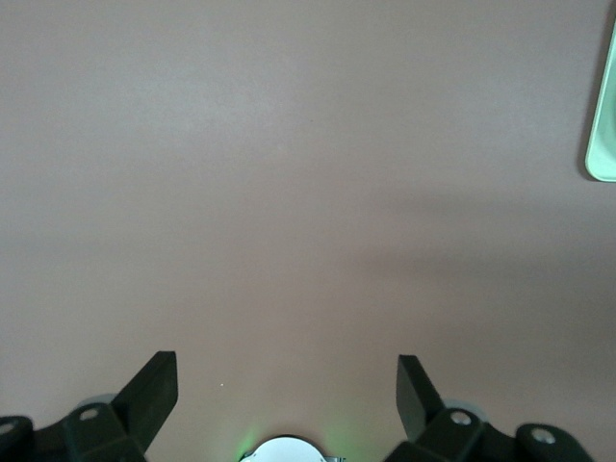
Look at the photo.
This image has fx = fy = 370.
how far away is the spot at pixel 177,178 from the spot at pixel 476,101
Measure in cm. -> 47.4 cm
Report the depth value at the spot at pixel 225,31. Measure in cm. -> 54.3 cm
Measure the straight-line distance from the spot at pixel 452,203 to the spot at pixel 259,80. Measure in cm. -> 35.2 cm
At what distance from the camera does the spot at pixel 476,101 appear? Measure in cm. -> 54.8 cm
